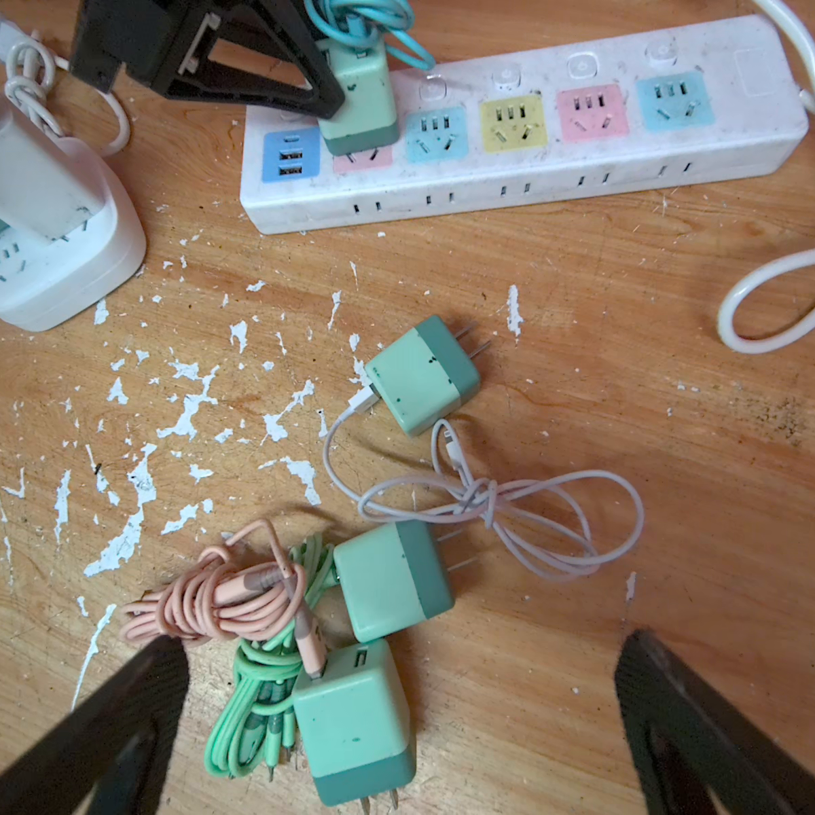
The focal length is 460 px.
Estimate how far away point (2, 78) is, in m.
0.361
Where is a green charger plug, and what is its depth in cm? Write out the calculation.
Location: (352, 708)
Opposite edges: (302, 737), (408, 708)
Apparent size = √((408 − 302)² + (737 − 708)²) = 110 px
True size ≈ 4.4 cm
Depth = focal length × true size / apparent size = 460 × 4.4 / 110 = 18.4 cm
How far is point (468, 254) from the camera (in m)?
0.267
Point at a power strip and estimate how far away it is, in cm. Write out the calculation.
Location: (664, 109)
Opposite edges: (242, 168), (798, 89)
Apparent size = √((798 − 242)² + (168 − 89)²) = 562 px
True size ≈ 29.8 cm
Depth = focal length × true size / apparent size = 460 × 29.8 / 562 = 24.4 cm
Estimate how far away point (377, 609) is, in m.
0.199
